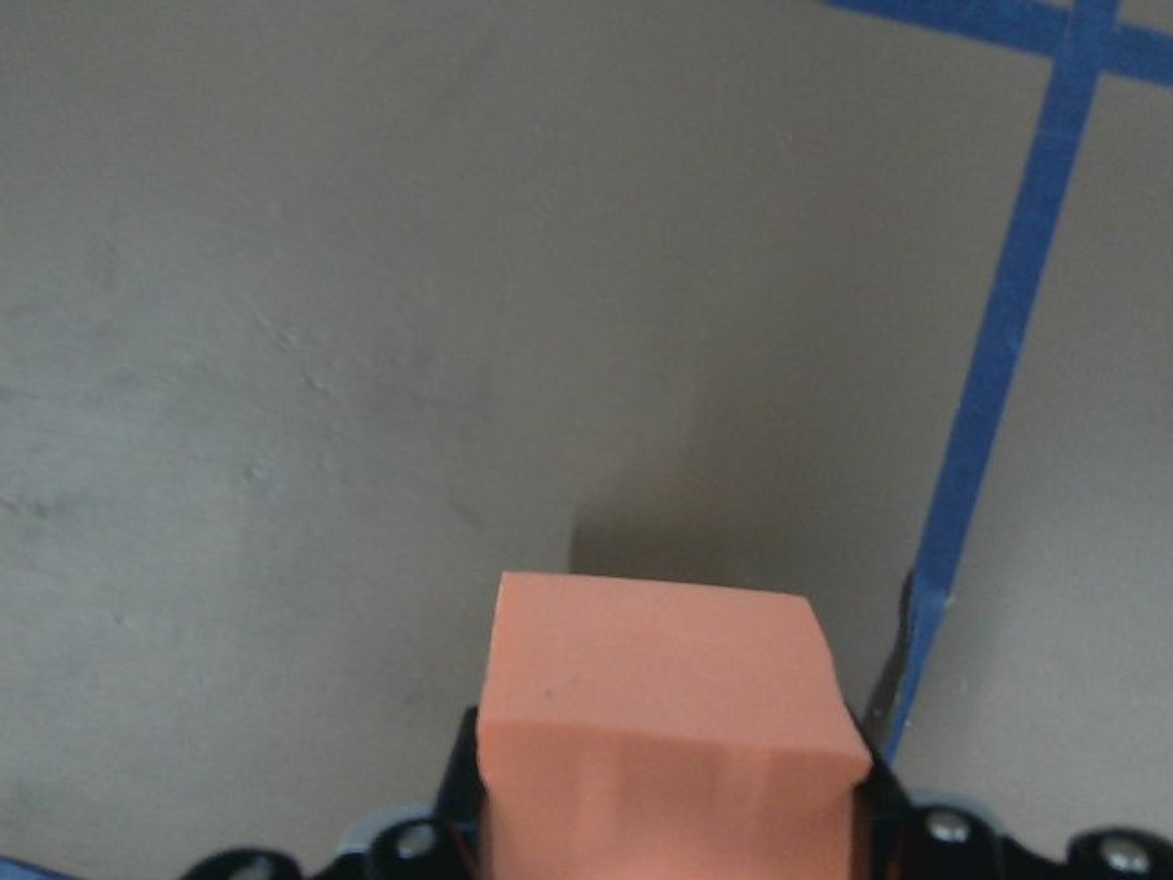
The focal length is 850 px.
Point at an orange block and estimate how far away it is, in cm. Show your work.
Position in the image: (666, 732)
Edge pixels: (479, 726), (853, 726)
Span in the image = 853 - 479 = 374 px
Actual span ≈ 5.8 cm
Depth = focal length × actual span / span in the image = 850 × 5.8 / 374 = 13.2 cm
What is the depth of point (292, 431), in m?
0.189
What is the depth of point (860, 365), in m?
0.186
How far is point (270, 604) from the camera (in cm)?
19.8
